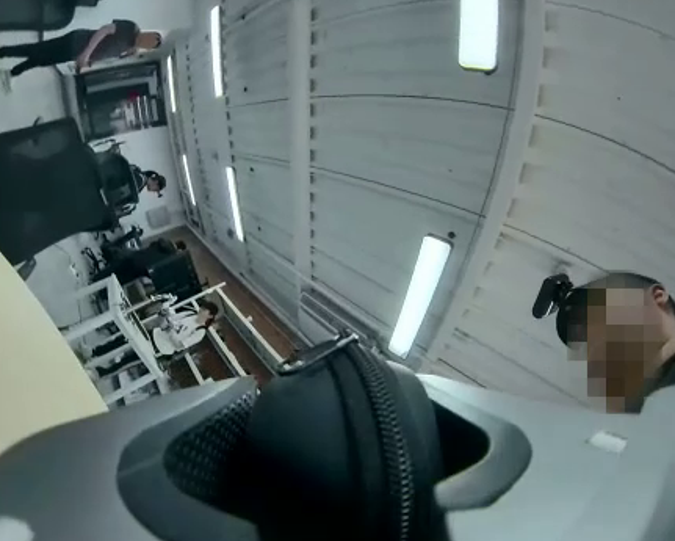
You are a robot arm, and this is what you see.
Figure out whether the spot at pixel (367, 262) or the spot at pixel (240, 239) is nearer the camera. spot at pixel (367, 262)
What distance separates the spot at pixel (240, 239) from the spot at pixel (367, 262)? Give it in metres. 2.13
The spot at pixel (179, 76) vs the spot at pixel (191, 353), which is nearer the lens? spot at pixel (191, 353)
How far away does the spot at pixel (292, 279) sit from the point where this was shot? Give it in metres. 3.49
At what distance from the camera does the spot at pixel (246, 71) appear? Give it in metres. 2.32
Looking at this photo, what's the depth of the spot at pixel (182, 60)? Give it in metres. 3.16
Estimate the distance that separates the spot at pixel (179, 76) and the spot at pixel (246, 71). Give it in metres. 2.62
